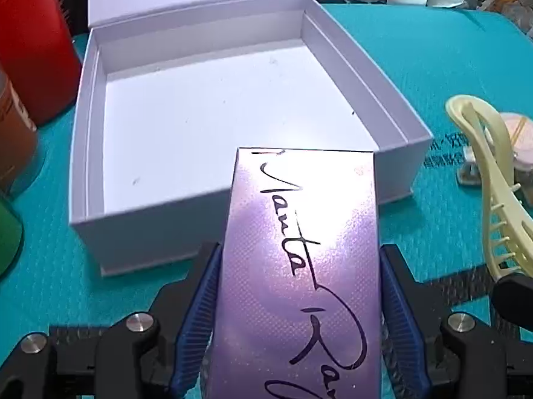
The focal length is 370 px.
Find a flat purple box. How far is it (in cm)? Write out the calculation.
Pixel: (304, 278)
Edge pixels: (220, 278), (380, 283)
Apparent size = sqrt((380 - 220)^2 + (283 - 278)^2) = 160 px
Actual size: about 4.9 cm
Depth = focal length * actual size / apparent size = 370 * 4.9 / 160 = 11.3 cm
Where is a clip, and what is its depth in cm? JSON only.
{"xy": [516, 210], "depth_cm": 10.6}
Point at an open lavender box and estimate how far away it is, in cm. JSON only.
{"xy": [93, 133], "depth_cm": 24.2}
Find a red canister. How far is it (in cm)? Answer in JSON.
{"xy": [20, 31], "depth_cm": 22.7}
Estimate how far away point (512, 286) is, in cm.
9.8
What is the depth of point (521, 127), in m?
0.256
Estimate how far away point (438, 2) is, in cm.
48.9
